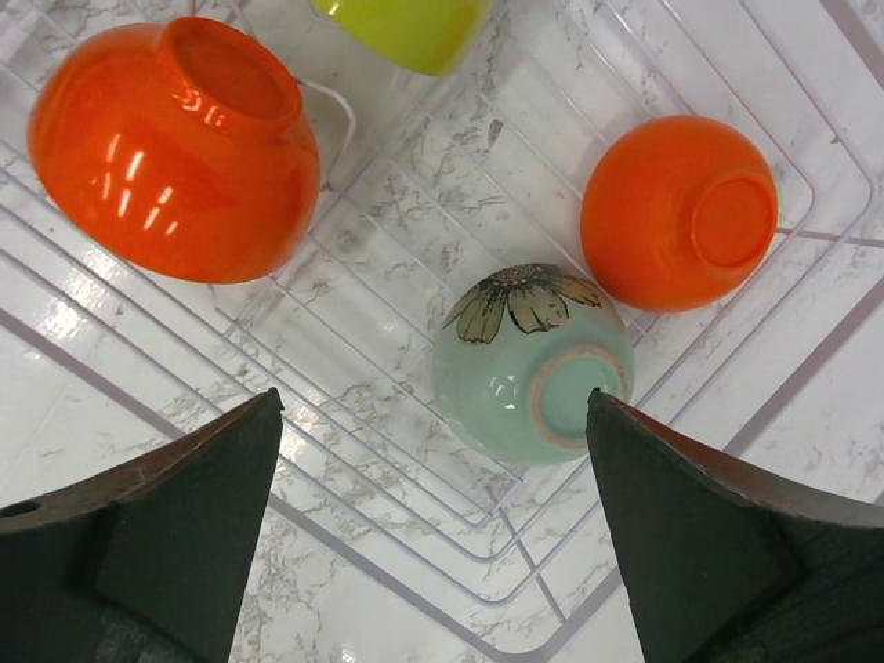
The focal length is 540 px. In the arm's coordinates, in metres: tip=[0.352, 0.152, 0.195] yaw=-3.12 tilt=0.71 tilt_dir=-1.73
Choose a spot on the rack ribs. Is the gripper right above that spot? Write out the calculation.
Rack ribs: at (401, 250)
Spot straight below the gripper: (389, 319)
Gap right in the image ≈ 0.008 m
Gap up in the image ≈ 0.041 m
Image right, in the arm's axes = (cos(yaw), sin(yaw)) = (cos(-3.12), sin(-3.12)) = (-1.000, -0.022)
Image up, in the arm's axes = (-sin(yaw), cos(yaw)) = (0.022, -1.000)
Move = gap right · image right + gap up · image up = 0.008 · (-1.000, -0.022) + 0.041 · (0.022, -1.000) = (-0.007, -0.041) m
New position = tip + move = (0.352, 0.152) + (-0.007, -0.041) = (0.345, 0.111) m
Length of the move = √((-0.007)² + (-0.041)²) = 0.042 m
Lined up (within 0.02 m)? 0.042 ≥ 0.02, so no
